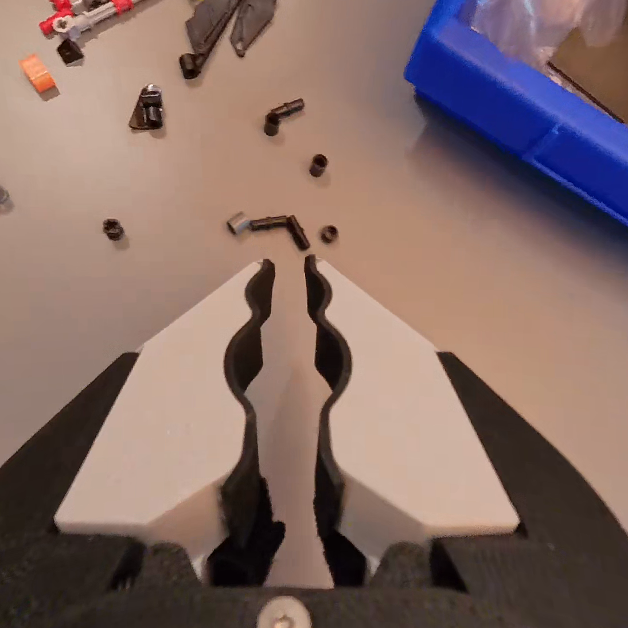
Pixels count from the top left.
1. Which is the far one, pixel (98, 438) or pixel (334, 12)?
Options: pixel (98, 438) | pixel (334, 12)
pixel (334, 12)
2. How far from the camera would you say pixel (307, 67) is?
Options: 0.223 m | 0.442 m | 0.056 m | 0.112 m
0.223 m
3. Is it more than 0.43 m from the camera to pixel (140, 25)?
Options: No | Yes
No
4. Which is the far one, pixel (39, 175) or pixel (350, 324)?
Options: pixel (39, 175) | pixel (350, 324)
pixel (39, 175)
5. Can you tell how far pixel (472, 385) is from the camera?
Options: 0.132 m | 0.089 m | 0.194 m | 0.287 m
0.089 m
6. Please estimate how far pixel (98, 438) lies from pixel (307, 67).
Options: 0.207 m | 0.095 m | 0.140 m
0.207 m
